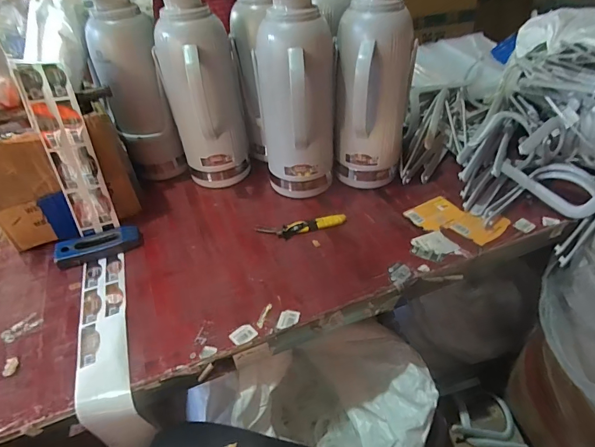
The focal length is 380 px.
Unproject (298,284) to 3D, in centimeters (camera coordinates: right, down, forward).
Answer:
(0.2, 9.7, 60.2)

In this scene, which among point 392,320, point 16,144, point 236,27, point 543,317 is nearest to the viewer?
point 16,144

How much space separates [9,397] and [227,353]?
27.5cm

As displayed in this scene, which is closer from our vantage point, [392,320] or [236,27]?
[236,27]

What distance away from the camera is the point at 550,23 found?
81.0 centimetres

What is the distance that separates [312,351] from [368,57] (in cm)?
56.2

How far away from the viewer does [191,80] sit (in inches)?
24.59

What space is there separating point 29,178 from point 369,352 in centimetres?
67.5

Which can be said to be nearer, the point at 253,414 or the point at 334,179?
the point at 253,414

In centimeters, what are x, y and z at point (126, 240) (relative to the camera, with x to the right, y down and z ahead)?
(-30.9, 3.0, 68.2)

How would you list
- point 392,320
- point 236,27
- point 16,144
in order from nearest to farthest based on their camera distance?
point 16,144 → point 236,27 → point 392,320

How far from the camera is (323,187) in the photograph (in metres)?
0.78

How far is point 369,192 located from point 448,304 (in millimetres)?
406

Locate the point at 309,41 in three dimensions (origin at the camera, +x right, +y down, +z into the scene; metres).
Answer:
(0.019, -0.284, 0.590)

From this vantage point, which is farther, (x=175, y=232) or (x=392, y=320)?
(x=392, y=320)

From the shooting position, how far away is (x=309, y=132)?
0.66 meters

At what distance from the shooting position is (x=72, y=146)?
61.7 cm

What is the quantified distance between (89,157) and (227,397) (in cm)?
47.5

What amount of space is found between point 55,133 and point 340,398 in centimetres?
69.6

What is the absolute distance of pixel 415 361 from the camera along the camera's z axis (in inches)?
28.49

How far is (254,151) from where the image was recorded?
88.8cm

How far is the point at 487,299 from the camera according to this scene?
101.1 cm

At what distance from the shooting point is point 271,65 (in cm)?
61.3
